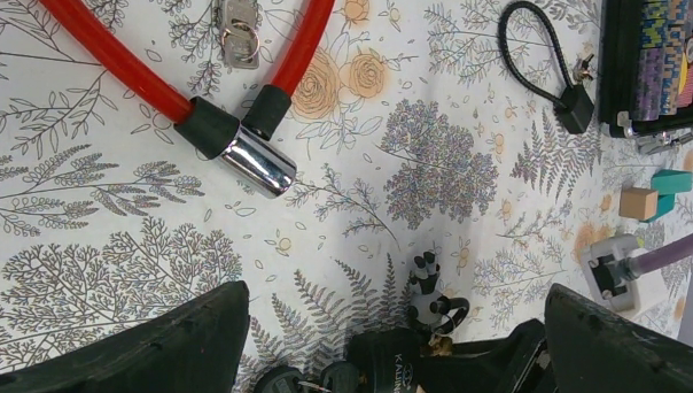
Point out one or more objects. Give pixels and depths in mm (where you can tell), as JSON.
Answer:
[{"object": "black padlock", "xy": [406, 375], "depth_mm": 333}, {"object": "red cable lock", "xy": [106, 47]}]

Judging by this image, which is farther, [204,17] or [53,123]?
[204,17]

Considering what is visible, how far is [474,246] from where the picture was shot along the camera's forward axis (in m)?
0.397

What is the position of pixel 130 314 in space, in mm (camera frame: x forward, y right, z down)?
(251, -105, 58)

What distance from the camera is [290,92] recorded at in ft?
0.892

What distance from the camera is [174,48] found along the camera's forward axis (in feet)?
0.810

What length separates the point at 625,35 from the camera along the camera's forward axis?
44.6 centimetres

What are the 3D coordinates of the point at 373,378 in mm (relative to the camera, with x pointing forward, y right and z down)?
(314, 18, 119)

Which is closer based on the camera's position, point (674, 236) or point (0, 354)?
point (0, 354)

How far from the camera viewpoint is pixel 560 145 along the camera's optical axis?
0.449 m

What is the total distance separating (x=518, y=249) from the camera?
434 millimetres

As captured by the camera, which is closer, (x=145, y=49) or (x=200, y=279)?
(x=145, y=49)

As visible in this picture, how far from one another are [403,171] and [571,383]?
9.31 inches

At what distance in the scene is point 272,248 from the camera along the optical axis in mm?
291

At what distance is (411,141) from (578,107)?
7.40 inches

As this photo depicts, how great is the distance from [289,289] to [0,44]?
0.177 metres

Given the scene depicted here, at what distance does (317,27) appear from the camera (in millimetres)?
277

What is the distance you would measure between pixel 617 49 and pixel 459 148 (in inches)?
8.52
